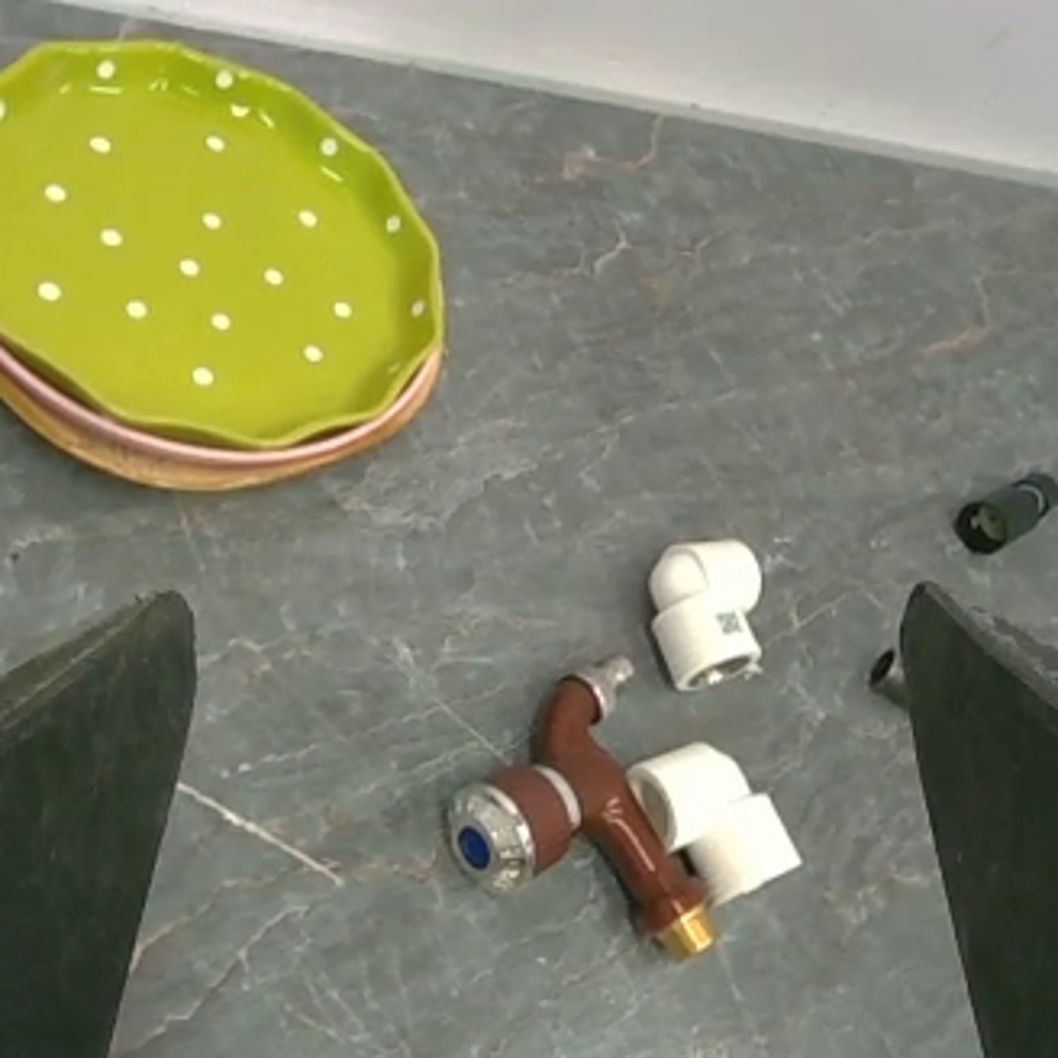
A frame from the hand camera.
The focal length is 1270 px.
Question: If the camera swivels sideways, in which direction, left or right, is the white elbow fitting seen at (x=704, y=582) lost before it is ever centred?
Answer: left

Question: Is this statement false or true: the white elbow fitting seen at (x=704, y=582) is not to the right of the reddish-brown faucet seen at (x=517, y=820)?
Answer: false

